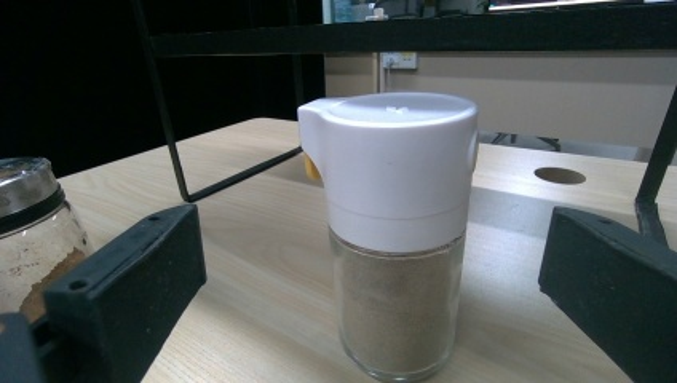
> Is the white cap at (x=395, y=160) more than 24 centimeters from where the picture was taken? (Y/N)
N
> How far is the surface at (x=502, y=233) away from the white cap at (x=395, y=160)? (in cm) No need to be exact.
Straight line: 21 centimeters.
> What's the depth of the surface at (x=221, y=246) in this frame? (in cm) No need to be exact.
The depth is 29 centimeters.
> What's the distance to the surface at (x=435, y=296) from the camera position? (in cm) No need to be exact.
It's about 15 centimeters away.
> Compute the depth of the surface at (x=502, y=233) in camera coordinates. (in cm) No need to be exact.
The surface at (x=502, y=233) sits about 29 centimeters away.
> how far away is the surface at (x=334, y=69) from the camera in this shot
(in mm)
Maybe 1807 millimeters.
